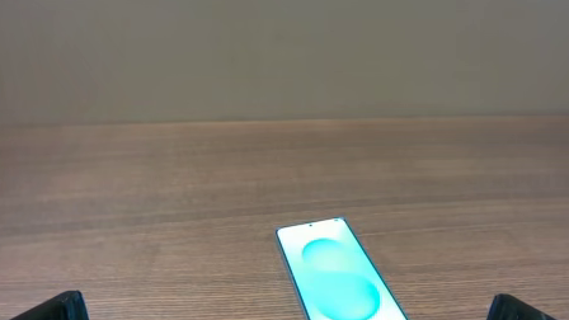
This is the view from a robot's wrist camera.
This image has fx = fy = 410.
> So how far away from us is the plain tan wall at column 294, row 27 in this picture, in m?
It's roughly 0.566 m from the lens.
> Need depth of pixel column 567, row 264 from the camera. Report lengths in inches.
I'd estimate 13.7 in.
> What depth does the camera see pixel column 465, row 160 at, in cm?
Estimated at 51.4 cm.
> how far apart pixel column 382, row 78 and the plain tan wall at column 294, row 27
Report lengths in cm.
~15.2 cm
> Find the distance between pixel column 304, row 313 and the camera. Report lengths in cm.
Somewhere near 30.5 cm.
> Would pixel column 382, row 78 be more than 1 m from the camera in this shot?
no
